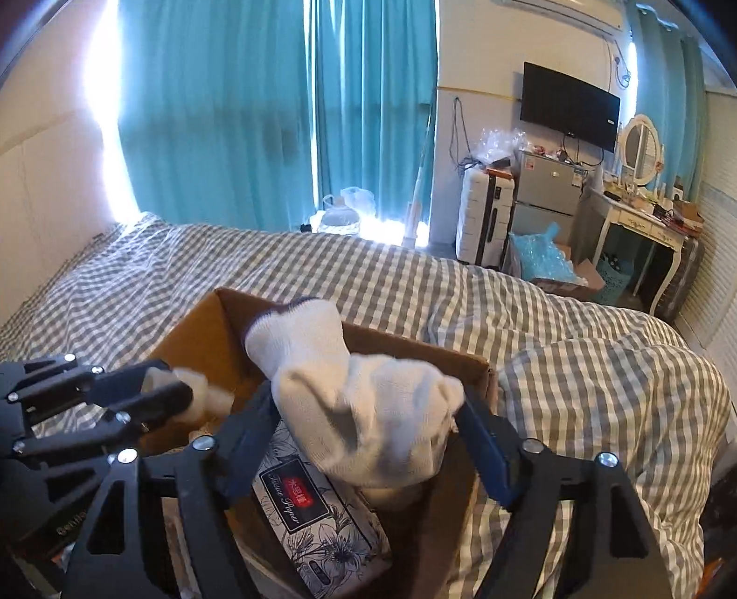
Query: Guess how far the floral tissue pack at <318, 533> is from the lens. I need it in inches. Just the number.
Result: 4.0
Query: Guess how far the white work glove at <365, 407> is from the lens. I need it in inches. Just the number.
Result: 3.7
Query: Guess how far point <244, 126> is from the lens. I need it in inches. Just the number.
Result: 48.9
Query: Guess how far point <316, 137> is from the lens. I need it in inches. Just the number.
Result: 73.6
